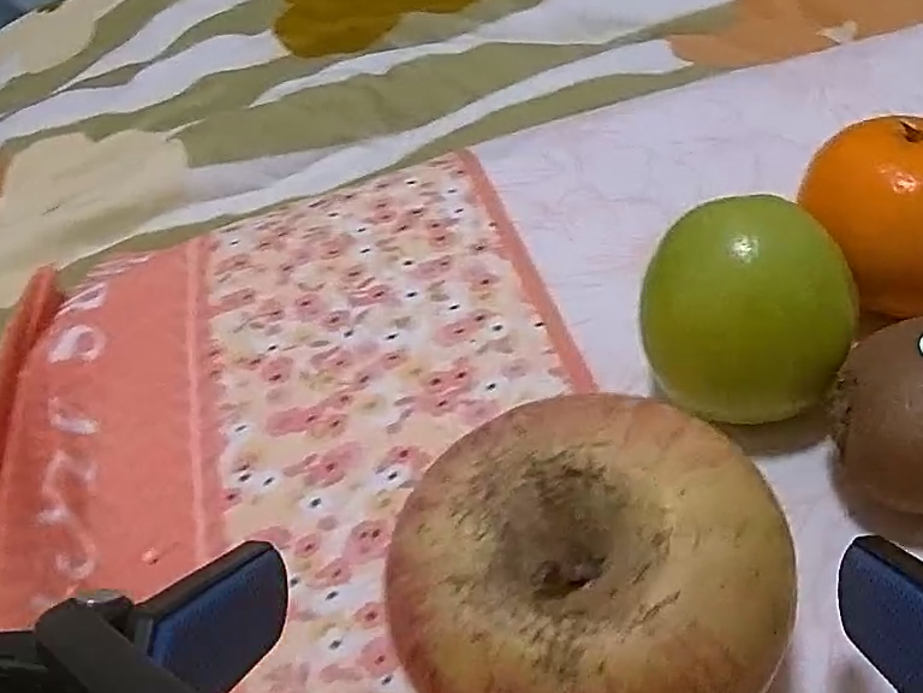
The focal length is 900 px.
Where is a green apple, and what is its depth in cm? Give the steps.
Location: (746, 311)
Opposite edges: (748, 196), (748, 422)
Apparent size = 422 - 196 = 226 px
True size: about 5.3 cm
Distance = focal length * true size / apparent size = 900 * 5.3 / 226 = 21.1 cm
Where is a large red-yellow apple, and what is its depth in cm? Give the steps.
Location: (593, 566)
Opposite edges: (414, 684), (772, 494)
Apparent size = sqrt((772 - 414)^2 + (684 - 494)^2) = 405 px
True size: about 6.8 cm
Distance = focal length * true size / apparent size = 900 * 6.8 / 405 = 15.1 cm
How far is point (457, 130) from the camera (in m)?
0.69
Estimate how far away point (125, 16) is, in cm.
94.4
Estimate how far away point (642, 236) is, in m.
0.28
